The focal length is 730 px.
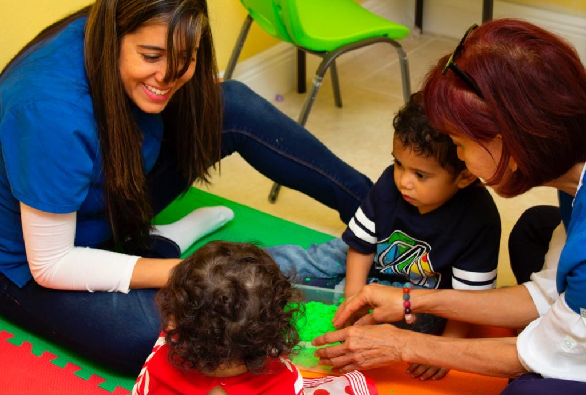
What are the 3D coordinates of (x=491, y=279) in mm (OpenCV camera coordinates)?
(433, 179, 1585)

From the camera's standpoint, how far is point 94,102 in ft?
4.67

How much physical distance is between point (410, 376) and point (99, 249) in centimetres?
73

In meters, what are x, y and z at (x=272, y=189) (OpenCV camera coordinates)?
(-0.07, -0.03, 2.34)

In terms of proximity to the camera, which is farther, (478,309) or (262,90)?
(262,90)

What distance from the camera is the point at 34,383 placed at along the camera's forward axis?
1.55m

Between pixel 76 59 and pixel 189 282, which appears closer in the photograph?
pixel 189 282

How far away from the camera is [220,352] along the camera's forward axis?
3.59 feet

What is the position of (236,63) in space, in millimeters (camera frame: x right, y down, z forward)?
(-201, -479, 2594)

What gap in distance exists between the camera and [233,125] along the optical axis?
1.86 m

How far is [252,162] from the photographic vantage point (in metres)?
1.95

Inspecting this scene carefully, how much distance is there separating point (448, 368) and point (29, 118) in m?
0.93

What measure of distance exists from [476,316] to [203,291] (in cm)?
65

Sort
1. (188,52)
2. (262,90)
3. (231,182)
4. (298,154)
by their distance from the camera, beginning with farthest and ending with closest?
(262,90) > (231,182) > (298,154) > (188,52)

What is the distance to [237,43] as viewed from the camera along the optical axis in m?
2.47

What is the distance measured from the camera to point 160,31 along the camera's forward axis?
1368mm

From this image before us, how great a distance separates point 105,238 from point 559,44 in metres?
1.02

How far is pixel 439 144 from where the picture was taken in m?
1.45

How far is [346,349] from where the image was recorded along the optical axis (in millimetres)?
1468

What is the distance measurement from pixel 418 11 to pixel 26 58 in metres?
2.39

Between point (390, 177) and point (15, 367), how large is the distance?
36.1 inches

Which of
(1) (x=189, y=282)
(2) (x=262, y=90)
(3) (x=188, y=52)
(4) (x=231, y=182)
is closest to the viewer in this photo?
(1) (x=189, y=282)
